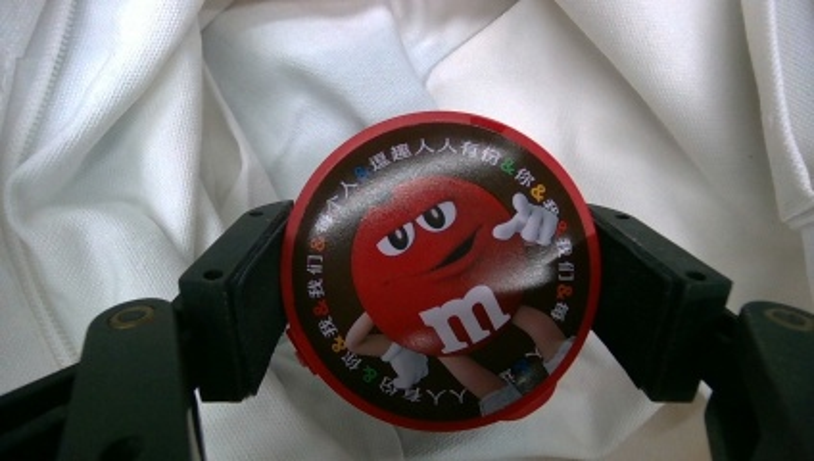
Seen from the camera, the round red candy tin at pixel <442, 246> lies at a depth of 7.8 centimeters.
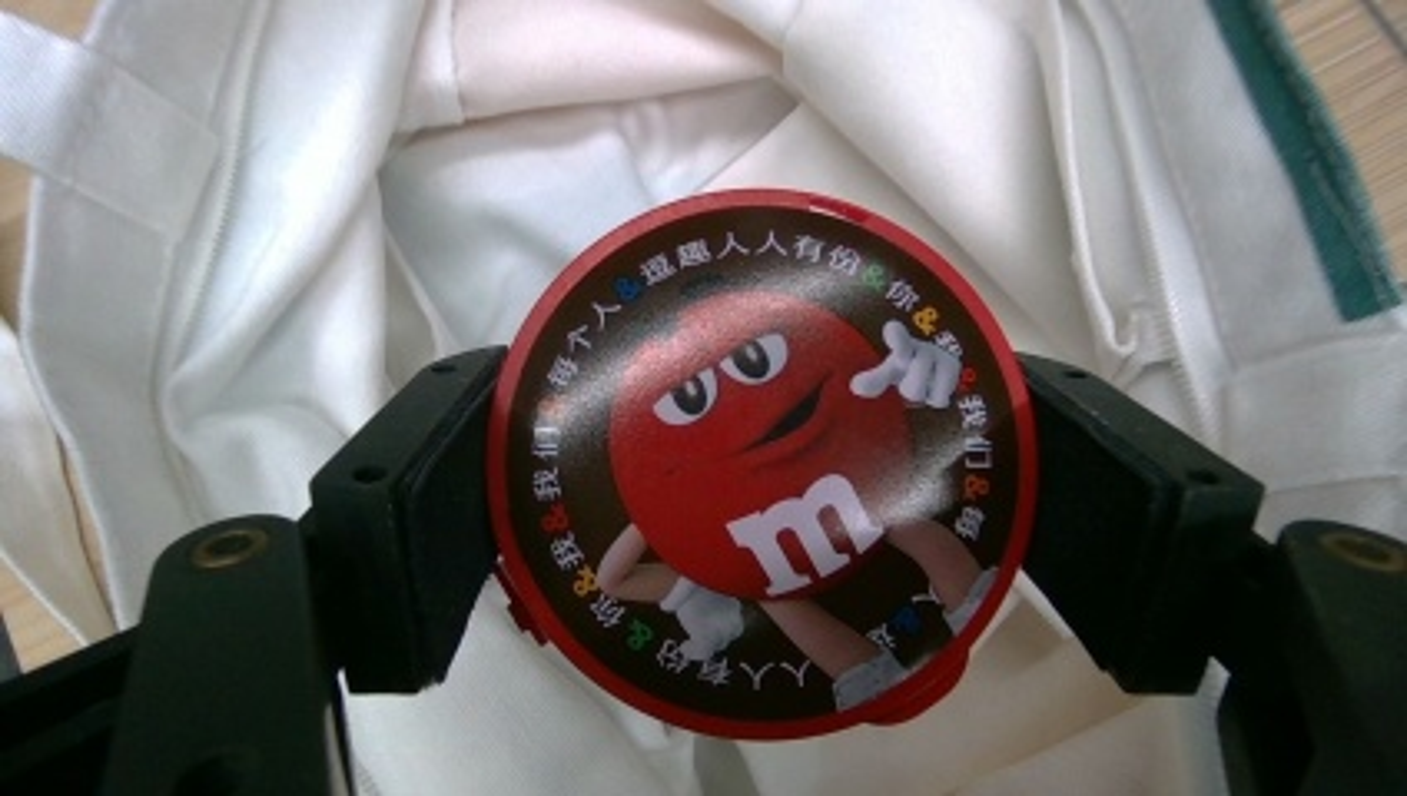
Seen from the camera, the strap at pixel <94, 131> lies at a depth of 12.9 centimeters.
